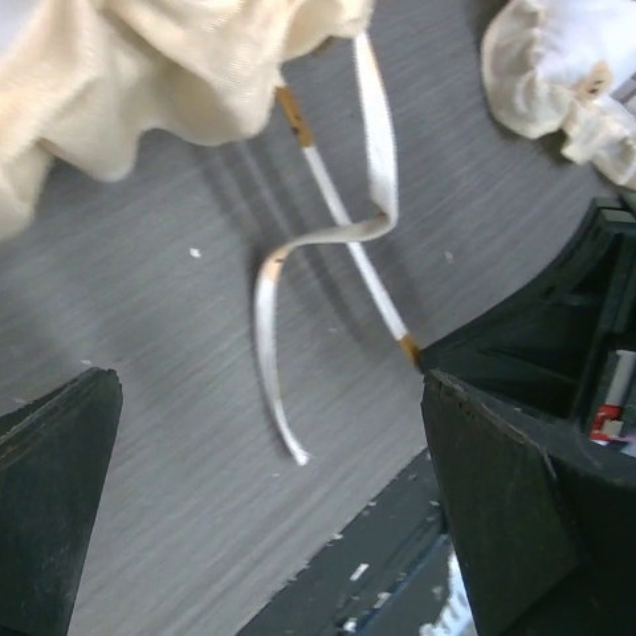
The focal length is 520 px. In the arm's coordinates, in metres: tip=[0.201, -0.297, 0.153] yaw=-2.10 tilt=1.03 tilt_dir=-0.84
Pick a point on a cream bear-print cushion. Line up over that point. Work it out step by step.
Cream bear-print cushion: pixel (555, 56)
Spot straight below the gripper: (154, 374)
Offset right in the picture ≈ 0.265 m
Offset up in the picture ≈ 0.220 m
Picture right, in the arm's axes = (cos(yaw), sin(yaw)) = (cos(-2.10), sin(-2.10)) = (-0.505, -0.863)
Picture up, in the arm's axes = (-sin(yaw), cos(yaw)) = (0.863, -0.505)
Move = offset right × picture right + offset up × picture up = 0.265 × (-0.505, -0.863) + 0.220 × (0.863, -0.505) = (0.056, -0.340) m
New position = tip + move = (0.201, -0.297) + (0.056, -0.340) = (0.257, -0.637) m
Distance to move = √(0.056² + (-0.340)²) = 0.345 m
Lined up already (within 0.02 m)? 0.345 ≥ 0.02, so no
